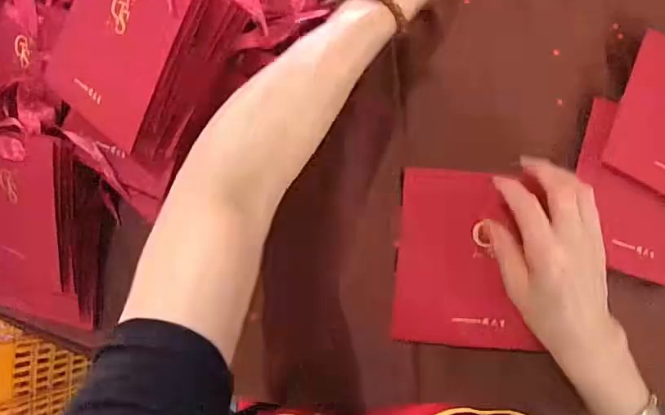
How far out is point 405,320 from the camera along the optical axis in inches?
15.59

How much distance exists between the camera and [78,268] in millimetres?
423

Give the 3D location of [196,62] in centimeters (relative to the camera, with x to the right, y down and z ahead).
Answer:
(-10.1, -10.3, 34.9)

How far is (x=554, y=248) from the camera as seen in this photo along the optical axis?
0.295 metres

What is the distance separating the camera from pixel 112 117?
0.354 metres

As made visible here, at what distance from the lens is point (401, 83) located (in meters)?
0.416

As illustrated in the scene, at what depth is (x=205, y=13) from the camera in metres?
0.333

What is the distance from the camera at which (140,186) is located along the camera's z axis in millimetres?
386

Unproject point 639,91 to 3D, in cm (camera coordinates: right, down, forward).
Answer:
(26.1, -9.4, 36.3)

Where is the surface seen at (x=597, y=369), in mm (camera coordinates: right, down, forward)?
(169, 113, 287)

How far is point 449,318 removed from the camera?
38.9cm

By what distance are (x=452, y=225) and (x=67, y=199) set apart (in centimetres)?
33.0

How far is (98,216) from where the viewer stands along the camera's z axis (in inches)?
17.29
